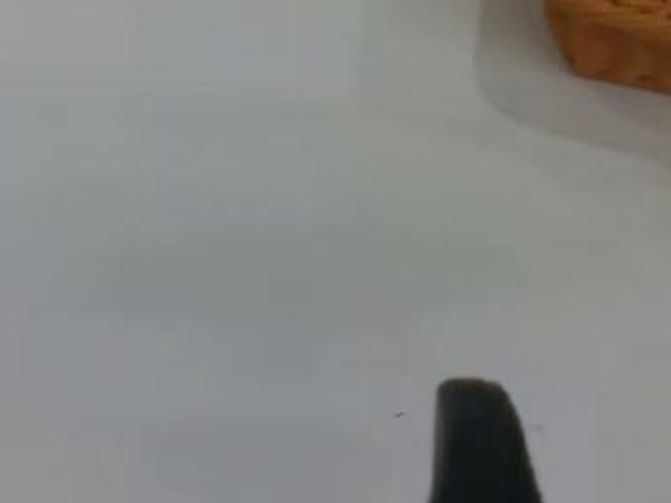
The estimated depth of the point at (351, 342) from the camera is 500 mm.
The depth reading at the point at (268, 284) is 509 mm.
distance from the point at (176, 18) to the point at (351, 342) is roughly 195 mm
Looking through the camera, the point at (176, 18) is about 564 mm away.
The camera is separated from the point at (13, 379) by 484 mm.
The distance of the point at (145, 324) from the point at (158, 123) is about 104 mm.
